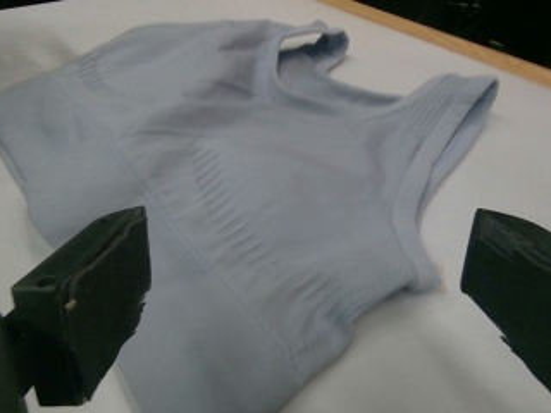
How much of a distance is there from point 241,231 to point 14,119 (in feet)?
0.688

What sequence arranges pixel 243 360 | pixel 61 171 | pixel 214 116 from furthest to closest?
1. pixel 214 116
2. pixel 61 171
3. pixel 243 360

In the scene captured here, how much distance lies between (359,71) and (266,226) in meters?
0.234

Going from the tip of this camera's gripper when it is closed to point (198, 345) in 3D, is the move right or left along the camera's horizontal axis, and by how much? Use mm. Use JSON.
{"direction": "left", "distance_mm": 40}

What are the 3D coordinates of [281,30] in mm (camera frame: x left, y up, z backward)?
(-5, 160, -339)

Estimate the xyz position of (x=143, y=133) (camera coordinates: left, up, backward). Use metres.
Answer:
(0.078, 0.043, -0.220)

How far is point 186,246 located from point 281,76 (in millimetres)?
184

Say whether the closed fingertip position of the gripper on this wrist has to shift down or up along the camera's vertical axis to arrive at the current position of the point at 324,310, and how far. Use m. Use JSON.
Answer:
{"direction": "down", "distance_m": 0.041}

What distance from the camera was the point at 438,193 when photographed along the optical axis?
242 mm

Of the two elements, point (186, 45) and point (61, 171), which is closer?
point (61, 171)

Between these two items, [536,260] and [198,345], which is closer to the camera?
[536,260]

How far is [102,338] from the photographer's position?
0.069m

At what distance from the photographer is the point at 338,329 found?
0.544 feet

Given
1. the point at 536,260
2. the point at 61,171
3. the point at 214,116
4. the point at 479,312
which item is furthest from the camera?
the point at 214,116

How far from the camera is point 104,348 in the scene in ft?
0.228

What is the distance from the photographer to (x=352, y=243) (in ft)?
0.646

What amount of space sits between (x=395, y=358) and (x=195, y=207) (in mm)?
123

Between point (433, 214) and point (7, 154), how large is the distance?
28.7 centimetres

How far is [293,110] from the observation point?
0.272m

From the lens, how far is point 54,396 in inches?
2.51

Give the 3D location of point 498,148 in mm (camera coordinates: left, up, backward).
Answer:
(-167, 43, -282)

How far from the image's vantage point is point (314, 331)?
16.6cm

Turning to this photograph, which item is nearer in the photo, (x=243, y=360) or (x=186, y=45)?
(x=243, y=360)

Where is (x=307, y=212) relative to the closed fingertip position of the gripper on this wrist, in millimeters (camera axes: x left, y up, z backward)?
(-11, 3, -97)

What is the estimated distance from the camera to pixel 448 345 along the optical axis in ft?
0.564

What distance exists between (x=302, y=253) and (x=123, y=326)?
12.6 cm

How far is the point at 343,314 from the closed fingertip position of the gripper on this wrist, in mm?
73
